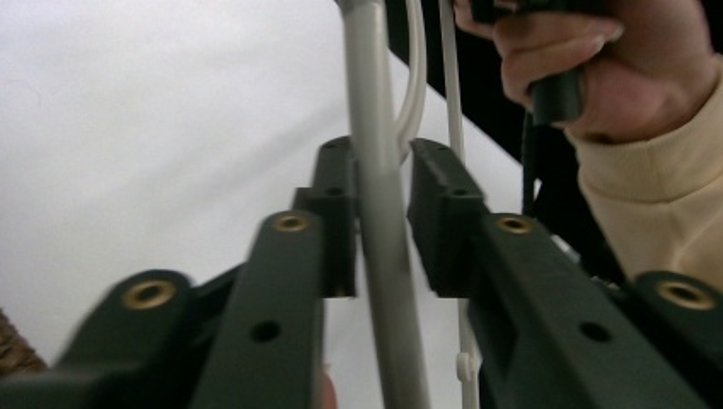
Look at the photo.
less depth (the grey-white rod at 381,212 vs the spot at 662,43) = the grey-white rod at 381,212
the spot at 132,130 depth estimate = 27.0 cm
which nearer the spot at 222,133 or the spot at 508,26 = the spot at 508,26
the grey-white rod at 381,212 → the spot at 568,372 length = 5.4 cm
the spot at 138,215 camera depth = 23.7 cm
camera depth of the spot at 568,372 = 4.7 cm
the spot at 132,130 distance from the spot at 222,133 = 6.5 cm
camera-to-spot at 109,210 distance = 23.0 cm
